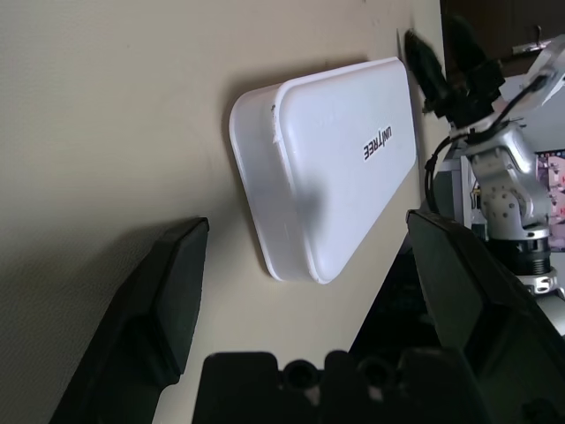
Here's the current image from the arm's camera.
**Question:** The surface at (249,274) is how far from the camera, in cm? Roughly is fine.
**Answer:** Roughly 16 cm

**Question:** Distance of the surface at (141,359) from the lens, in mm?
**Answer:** Roughly 79 mm

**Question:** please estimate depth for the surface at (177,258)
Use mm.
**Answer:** Roughly 95 mm

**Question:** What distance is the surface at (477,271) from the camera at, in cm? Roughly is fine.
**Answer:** Roughly 8 cm

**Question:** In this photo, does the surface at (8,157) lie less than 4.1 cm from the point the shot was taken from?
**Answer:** No

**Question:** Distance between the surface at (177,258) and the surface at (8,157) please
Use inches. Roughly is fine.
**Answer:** Roughly 2 in

